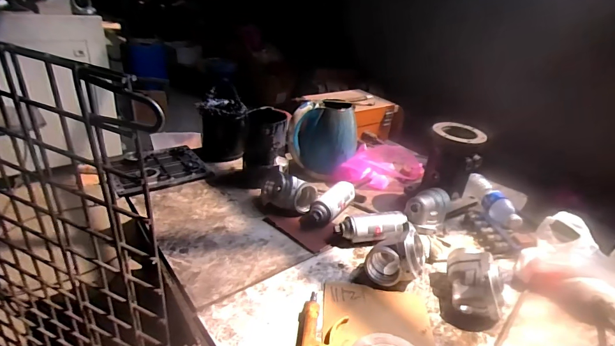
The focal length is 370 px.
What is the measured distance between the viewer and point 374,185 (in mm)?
1066

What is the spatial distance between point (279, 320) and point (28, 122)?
452 mm

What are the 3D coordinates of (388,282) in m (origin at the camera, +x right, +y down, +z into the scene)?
(0.153, 0.208, 0.704)

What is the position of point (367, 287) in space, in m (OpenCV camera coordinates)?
(0.113, 0.217, 0.704)

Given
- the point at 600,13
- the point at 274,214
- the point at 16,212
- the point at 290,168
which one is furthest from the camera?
the point at 600,13

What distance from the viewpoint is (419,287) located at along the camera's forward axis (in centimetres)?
71.8

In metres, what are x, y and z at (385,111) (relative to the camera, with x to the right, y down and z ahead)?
(0.268, -0.211, 1.269)

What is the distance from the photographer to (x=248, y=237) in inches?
31.72

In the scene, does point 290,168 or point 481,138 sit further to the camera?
point 290,168

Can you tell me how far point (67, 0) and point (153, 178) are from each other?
1506mm

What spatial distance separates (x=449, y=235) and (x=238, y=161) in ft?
2.005

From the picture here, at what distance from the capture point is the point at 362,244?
2.731 feet

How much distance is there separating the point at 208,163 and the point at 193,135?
0.558 meters

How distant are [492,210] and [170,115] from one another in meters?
2.334

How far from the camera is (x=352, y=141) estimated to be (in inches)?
40.76

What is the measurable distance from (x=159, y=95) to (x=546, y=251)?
2.534 metres

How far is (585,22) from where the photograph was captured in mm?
2243

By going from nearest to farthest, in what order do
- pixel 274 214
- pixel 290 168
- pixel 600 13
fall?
pixel 274 214 → pixel 290 168 → pixel 600 13

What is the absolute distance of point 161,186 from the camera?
3.043 feet

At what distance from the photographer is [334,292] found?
68.0 cm

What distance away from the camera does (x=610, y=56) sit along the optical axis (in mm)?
2232

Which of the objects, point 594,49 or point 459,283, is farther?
point 594,49
